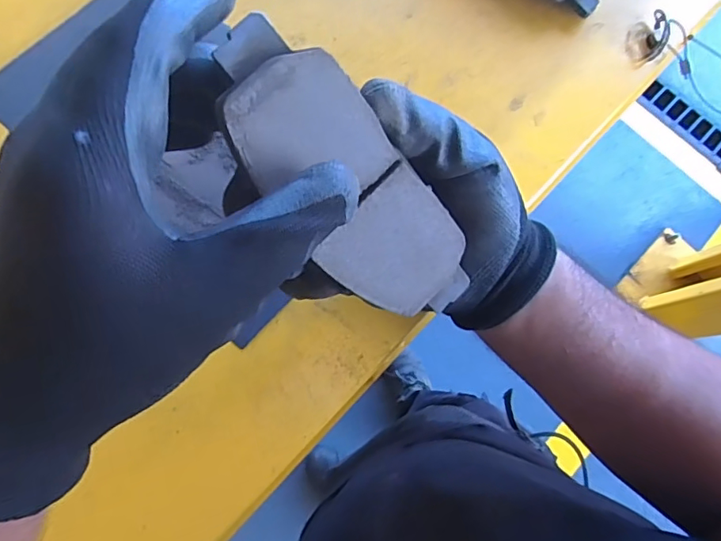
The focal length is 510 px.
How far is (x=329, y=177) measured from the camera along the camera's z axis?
17.1cm

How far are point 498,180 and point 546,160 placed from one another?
135 millimetres

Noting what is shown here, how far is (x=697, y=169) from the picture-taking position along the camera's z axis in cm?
167.4

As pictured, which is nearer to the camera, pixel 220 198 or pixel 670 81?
pixel 220 198

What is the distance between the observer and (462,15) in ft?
1.130

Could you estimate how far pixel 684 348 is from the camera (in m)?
0.287

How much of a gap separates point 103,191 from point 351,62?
0.751 feet

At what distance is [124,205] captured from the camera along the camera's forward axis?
14.8cm

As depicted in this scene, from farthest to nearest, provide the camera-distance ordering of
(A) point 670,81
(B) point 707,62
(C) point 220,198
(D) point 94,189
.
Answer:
(B) point 707,62
(A) point 670,81
(C) point 220,198
(D) point 94,189

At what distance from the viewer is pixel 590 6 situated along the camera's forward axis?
1.121 feet

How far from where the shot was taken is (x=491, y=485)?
0.355 m

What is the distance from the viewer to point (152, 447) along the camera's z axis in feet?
0.893

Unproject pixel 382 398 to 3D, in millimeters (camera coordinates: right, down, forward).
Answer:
(59, 335, 1373)

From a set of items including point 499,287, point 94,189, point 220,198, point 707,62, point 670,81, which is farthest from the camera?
point 707,62

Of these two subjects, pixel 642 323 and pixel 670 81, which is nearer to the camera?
pixel 642 323

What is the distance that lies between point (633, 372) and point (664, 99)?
1769mm

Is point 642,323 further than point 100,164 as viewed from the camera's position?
Yes

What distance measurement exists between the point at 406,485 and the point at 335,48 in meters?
0.313

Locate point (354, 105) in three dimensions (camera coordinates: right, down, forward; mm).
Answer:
(-2, -61, 188)

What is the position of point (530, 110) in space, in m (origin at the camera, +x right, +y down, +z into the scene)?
(0.112, -0.105, 0.331)

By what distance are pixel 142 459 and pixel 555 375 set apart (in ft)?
0.741

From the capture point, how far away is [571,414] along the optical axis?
0.308 meters

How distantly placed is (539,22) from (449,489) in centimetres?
33.0
